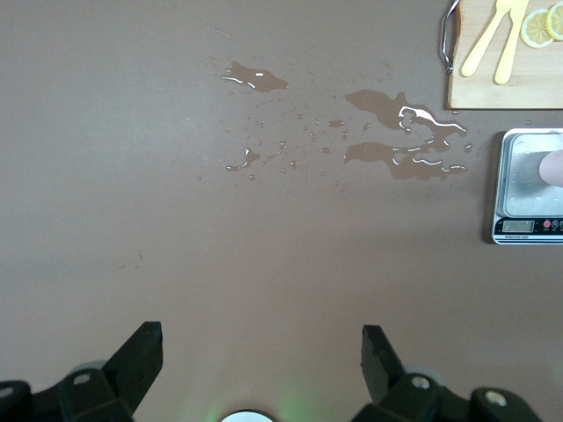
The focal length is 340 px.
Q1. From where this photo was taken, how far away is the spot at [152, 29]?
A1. It's roughly 22.5 inches from the lens.

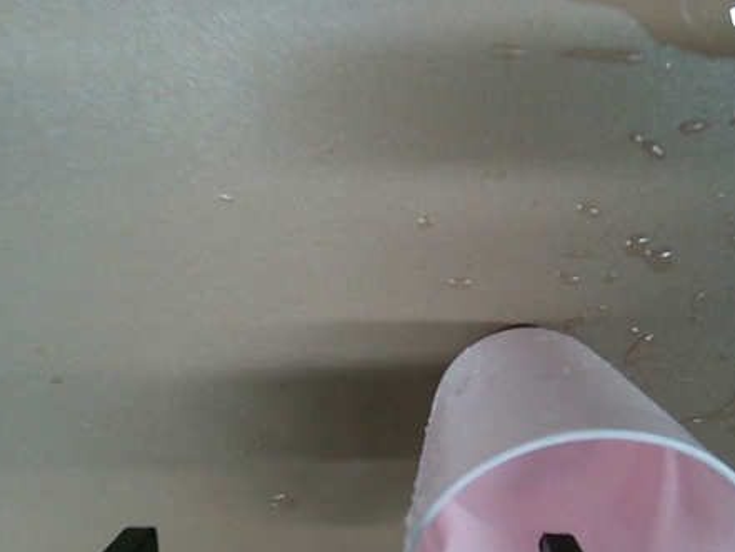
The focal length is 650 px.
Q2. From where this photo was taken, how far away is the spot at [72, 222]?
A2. It's roughly 7.8 inches from the lens.

